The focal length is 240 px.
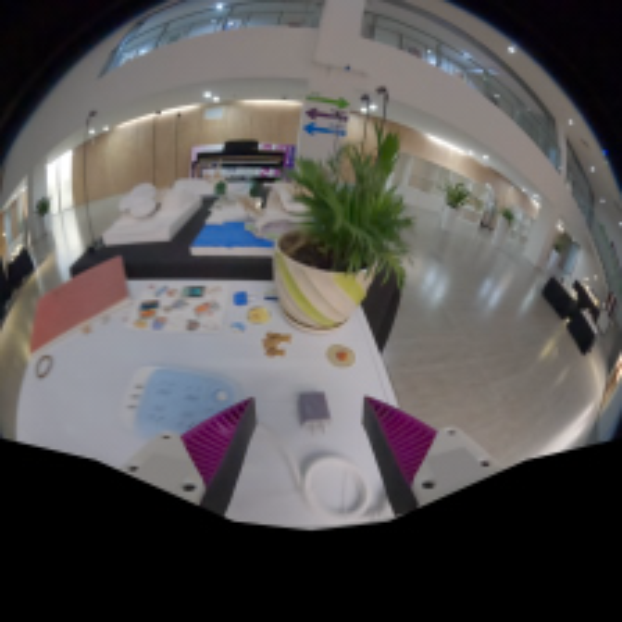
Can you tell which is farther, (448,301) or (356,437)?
(448,301)

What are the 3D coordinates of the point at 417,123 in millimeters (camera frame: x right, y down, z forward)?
(2094, -3662, 3307)

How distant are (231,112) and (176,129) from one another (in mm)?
1279

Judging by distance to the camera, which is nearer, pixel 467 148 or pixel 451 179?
pixel 467 148

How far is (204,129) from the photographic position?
371.1cm

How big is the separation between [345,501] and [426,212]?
21.689ft

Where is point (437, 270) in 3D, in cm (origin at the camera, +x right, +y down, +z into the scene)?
(158.9, -49.6, 274.6)

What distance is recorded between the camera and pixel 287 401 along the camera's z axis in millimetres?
344

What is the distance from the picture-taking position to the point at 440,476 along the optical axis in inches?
2.53

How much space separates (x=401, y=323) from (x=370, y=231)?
65.59 inches

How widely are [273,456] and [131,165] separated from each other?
656.2 centimetres

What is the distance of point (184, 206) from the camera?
0.872 metres

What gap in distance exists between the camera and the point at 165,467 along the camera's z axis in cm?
6.7

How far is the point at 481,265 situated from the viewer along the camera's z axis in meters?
3.333

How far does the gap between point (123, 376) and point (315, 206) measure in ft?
1.376

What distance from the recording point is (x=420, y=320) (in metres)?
1.901

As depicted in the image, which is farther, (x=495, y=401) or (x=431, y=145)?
(x=431, y=145)

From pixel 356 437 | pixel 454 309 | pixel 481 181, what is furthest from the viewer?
pixel 481 181

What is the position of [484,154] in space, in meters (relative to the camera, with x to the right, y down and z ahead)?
(3.750, -3.375, 3.291)

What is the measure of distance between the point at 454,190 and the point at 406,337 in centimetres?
404.5

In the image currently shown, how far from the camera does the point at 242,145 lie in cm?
291.5

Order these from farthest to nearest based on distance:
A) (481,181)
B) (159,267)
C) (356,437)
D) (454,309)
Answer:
(481,181)
(454,309)
(159,267)
(356,437)

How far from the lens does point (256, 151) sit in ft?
9.691
